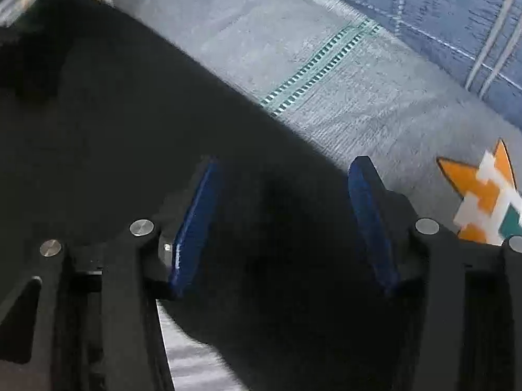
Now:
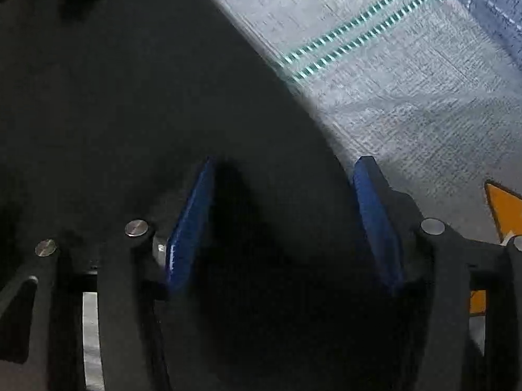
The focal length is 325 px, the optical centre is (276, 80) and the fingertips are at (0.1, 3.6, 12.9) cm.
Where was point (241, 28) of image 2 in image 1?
[223, 82]
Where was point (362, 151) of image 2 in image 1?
[337, 155]
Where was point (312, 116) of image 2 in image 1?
[295, 137]
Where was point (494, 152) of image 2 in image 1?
[439, 137]
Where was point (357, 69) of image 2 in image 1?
[320, 98]
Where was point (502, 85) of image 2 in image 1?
[435, 88]
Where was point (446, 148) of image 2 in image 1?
[399, 141]
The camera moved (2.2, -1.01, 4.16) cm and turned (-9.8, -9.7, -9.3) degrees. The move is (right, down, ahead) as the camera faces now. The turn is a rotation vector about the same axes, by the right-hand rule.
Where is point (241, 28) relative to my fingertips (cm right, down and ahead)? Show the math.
Match in image 1: (223, 82)
Lens distortion: small
With the camera's turn undone = (223, 82) rotated by (9.8, 9.7, 9.3) degrees = (283, 22)
Shift in x = 283 - 241 = 42 px
Pixels from centre = 283 - 276 = 7 px
Depth = (focal length × move right - pixels from centre × move ahead) / shift = (325 × 2.2 - 7 × 4.16) / 42 = (715 - 29.12) / 42 = 685.88 / 42 = 16.3 cm
Right of the camera = (x - centre x) × depth / focal length = (241 - 276) × 16.3 / 325 = -1.8 cm
Down from the camera = (y - centre y) × depth / focal length = (28 - 80) × 16.3 / 325 = -2.6 cm
From the fingertips = (right, down, depth) - fingertips = (-1.8, -2.6, 16.3) - (0.1, 3.6, 12.9) = (-1.9, -6.2, 3.4) cm
Between the fingers? no
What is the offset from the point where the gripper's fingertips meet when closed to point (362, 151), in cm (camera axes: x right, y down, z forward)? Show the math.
Match in image 1: (337, 155)
Lens distortion: small
With the camera's turn undone = (337, 155) rotated by (9.8, 9.7, 9.3) degrees = (385, 114)
Shift in y = 114 - 151 = -37 px
Pixels from centre = 114 - 80 = 34 px
Depth = (focal length × move down - pixels from centre × move ahead) / shift = (325 × (-1.01) - 34 × 4.16) / (-37) = (-328.25 - 141.44) / (-37) = -469.69 / (-37) = 12.7 cm
Right of the camera ≈ 3.5 cm
Down from the camera ≈ 2.9 cm
From the fingertips = (right, down, depth) - fingertips = (3.5, 2.9, 12.7) - (0.1, 3.6, 12.9) = (3.4, -0.7, -0.2) cm
Between the fingers? maybe
